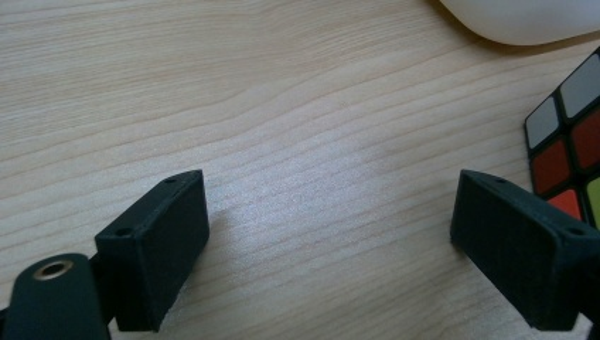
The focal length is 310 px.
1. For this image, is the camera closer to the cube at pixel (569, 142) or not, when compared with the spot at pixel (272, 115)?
yes
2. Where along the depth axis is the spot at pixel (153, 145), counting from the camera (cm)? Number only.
11.7
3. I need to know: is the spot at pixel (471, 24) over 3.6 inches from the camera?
yes
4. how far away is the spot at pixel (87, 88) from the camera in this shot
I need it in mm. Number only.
131
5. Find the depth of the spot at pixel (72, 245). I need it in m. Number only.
0.099
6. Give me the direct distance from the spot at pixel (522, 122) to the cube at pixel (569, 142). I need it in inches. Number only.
1.6
